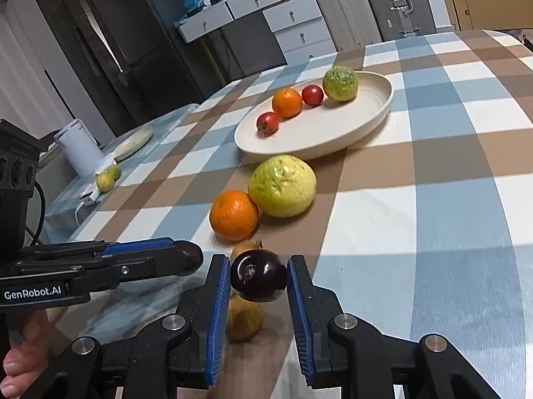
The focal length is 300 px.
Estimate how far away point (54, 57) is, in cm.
245.1
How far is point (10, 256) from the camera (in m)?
0.147
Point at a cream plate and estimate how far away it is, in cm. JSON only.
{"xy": [331, 122], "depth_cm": 33.6}
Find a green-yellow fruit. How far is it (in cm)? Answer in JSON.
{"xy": [339, 82], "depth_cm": 33.7}
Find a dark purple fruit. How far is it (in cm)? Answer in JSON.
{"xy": [257, 272], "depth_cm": 11.7}
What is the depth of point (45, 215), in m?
0.985
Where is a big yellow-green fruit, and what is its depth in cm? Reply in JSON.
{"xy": [282, 186], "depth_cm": 21.8}
